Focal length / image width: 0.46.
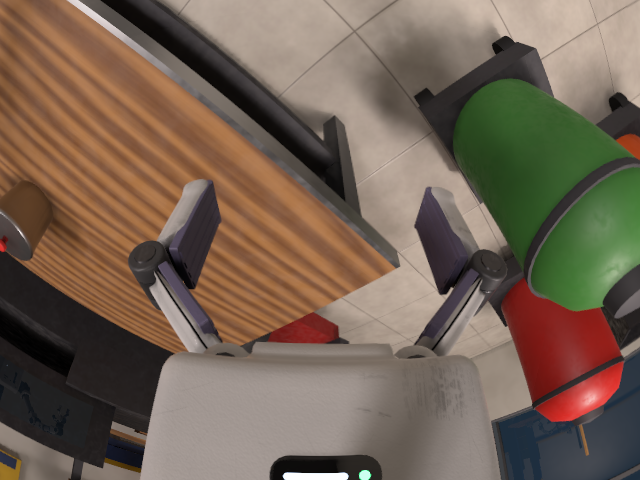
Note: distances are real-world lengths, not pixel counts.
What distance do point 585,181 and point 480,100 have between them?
1.771 feet

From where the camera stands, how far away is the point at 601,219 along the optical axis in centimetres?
42.2

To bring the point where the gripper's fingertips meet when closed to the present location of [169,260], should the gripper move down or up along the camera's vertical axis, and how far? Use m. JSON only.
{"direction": "down", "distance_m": 0.025}

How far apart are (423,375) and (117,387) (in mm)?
1354

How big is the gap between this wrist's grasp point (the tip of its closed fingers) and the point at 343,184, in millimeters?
713

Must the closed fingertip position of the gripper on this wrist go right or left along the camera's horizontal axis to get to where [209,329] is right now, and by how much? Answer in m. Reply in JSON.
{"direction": "left", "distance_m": 0.031}

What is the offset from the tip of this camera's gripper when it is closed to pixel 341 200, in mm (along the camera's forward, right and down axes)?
(455, 44, -62)

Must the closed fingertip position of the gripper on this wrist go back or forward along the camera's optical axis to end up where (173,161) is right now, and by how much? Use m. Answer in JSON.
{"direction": "forward", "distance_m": 0.336}

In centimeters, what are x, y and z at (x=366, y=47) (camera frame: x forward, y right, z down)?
(102.5, 19.1, -79.1)

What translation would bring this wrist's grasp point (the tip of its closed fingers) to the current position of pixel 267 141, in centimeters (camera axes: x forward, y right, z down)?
(33.9, -8.8, -14.9)

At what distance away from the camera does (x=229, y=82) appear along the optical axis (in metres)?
0.756

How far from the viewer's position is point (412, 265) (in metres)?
1.969

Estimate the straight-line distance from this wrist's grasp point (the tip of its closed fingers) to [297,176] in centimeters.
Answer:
37.9

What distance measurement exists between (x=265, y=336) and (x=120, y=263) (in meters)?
0.921

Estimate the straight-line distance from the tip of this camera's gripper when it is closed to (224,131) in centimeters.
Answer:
37.4

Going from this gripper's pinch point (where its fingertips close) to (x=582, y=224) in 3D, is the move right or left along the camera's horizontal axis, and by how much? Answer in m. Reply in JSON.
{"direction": "right", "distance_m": 0.565}

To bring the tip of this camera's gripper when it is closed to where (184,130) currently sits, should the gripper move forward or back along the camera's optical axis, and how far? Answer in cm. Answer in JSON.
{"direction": "forward", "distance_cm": 29.6}

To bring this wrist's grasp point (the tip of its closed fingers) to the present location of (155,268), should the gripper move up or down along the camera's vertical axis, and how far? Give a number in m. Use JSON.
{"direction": "down", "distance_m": 0.027}

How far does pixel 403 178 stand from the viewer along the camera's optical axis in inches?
58.36

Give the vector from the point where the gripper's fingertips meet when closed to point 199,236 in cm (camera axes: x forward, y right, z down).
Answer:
(-2.3, -4.8, 1.6)
